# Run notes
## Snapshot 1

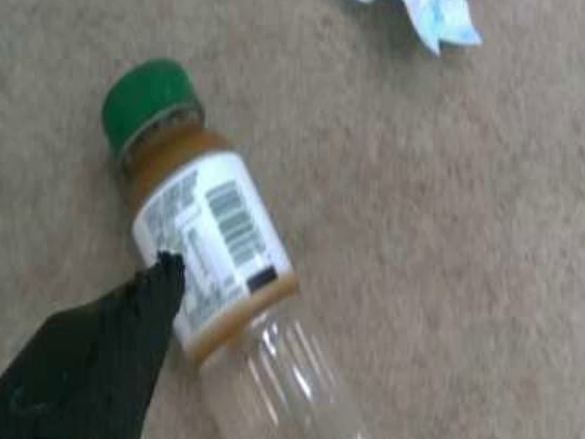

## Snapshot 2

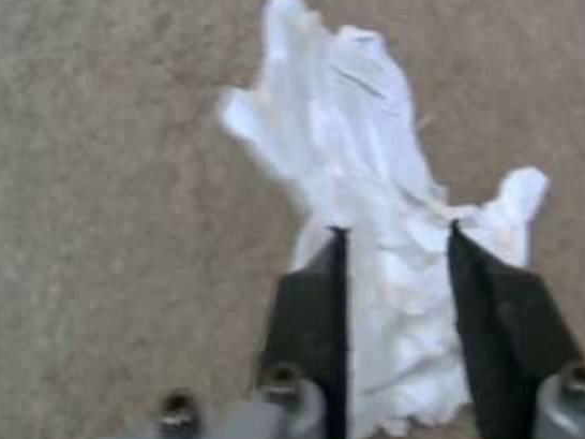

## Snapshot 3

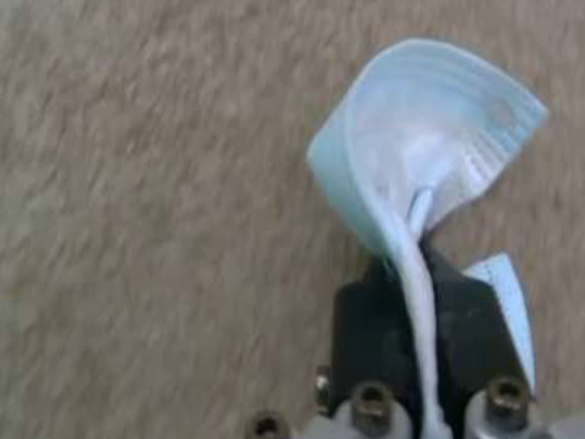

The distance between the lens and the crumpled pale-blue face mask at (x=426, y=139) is 5.6 inches.
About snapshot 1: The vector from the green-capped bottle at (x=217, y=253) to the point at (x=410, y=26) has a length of 8.1 inches.
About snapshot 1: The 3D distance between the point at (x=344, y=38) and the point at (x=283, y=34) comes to 1.6 inches.
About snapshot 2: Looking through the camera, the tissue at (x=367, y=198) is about 6.6 inches away.
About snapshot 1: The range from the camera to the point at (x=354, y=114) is 12.4 inches.
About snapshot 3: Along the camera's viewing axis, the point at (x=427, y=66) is 5.6 inches out.
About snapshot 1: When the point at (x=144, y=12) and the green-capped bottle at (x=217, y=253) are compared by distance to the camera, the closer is the green-capped bottle at (x=217, y=253).
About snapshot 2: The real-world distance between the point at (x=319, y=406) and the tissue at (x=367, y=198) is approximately 3.5 inches.
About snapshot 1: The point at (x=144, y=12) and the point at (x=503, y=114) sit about 9.3 inches from each other.
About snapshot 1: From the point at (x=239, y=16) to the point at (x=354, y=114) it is 3.0 inches.
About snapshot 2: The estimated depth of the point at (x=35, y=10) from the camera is 8.5 inches.
